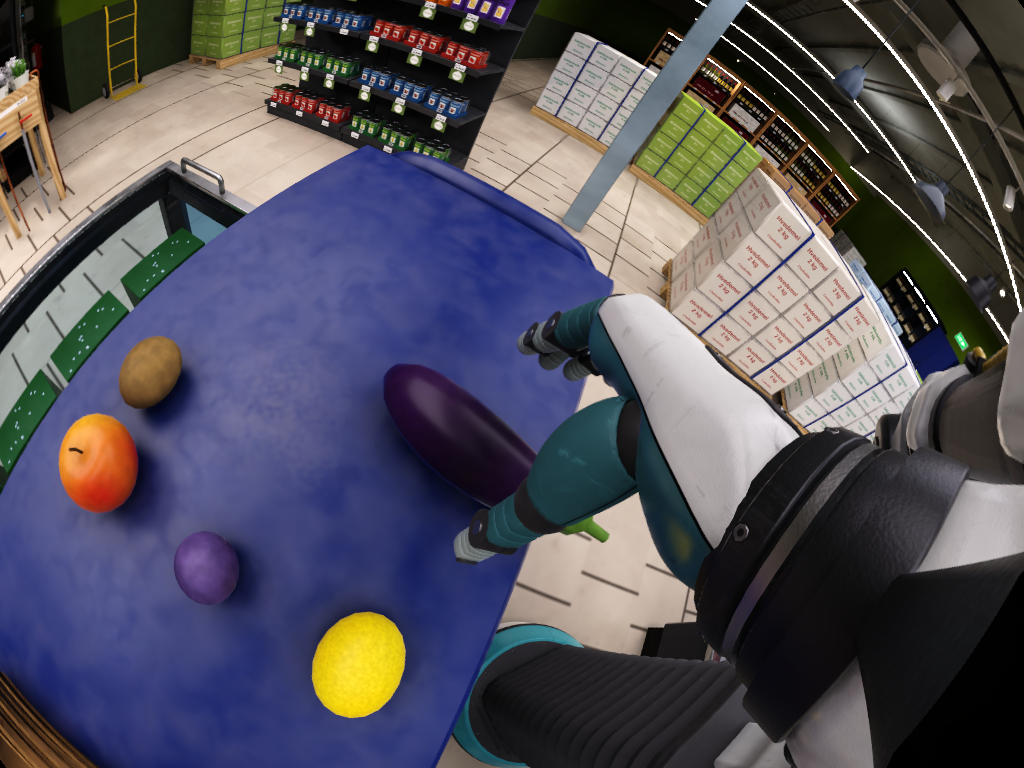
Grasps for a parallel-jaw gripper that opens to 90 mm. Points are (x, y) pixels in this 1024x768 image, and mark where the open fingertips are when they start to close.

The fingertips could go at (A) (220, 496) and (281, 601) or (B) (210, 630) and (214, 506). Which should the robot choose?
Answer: B

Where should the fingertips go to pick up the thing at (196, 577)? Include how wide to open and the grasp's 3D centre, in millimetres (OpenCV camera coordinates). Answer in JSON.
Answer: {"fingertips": [[214, 519], [214, 618]], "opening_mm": 71, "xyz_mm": [-203, 125, 182]}

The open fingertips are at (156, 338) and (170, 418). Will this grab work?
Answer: Yes

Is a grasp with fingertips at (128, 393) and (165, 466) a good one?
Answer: No

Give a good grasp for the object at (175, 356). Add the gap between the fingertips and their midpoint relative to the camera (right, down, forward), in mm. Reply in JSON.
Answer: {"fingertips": [[123, 407], [190, 351]], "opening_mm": 79, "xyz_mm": [-291, -4, 217]}

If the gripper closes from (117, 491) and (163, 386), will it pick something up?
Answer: No

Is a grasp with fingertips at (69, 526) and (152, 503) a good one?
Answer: No

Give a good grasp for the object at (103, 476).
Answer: [[78, 518], [122, 409]]

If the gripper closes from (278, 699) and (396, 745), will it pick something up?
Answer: No

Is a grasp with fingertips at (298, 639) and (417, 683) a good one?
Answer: Yes

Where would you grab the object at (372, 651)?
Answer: [[303, 640], [414, 677]]

